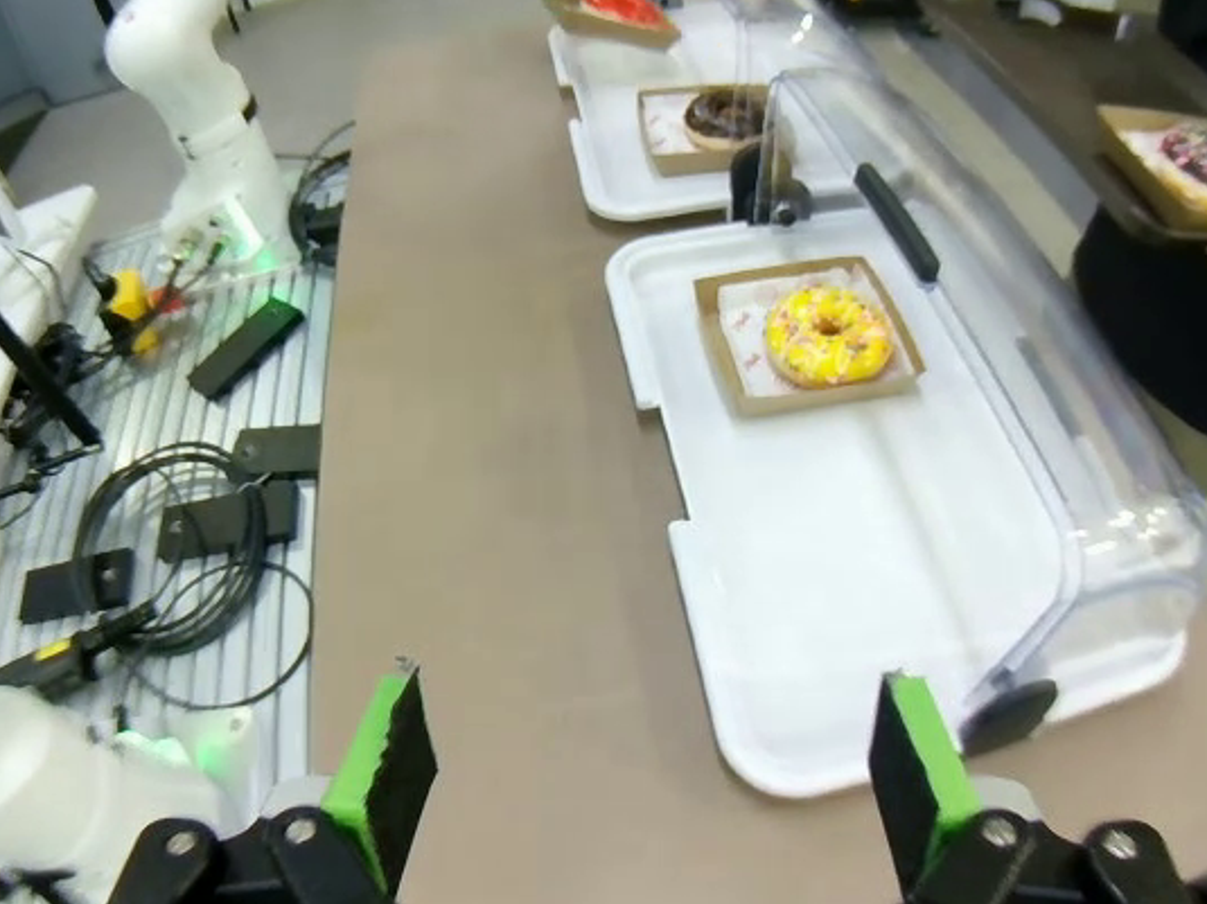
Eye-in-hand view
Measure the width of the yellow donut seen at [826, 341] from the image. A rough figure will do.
A grasp on the yellow donut seen at [826, 341] requires a jaw opening of about 93 millimeters.
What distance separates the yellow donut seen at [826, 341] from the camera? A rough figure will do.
Measured from the camera, the yellow donut seen at [826, 341] is 574 millimeters away.
